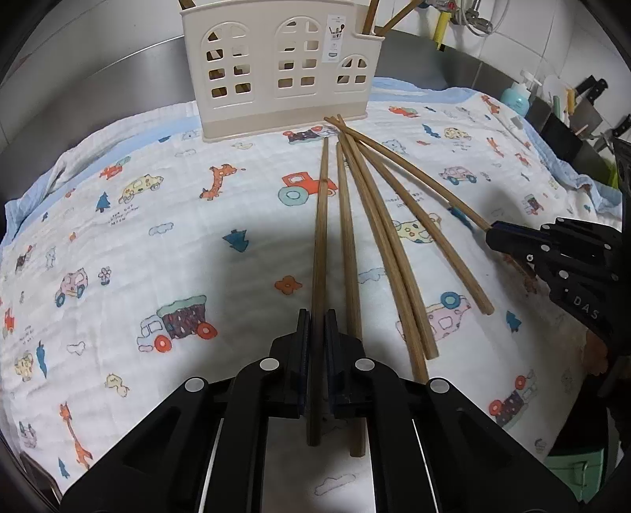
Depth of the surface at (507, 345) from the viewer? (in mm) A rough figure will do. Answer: 124
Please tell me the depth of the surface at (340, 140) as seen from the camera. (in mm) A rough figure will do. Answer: 217
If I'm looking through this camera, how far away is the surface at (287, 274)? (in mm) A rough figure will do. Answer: 142
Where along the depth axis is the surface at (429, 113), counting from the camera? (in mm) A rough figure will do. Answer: 297
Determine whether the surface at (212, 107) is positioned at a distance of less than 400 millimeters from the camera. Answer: yes
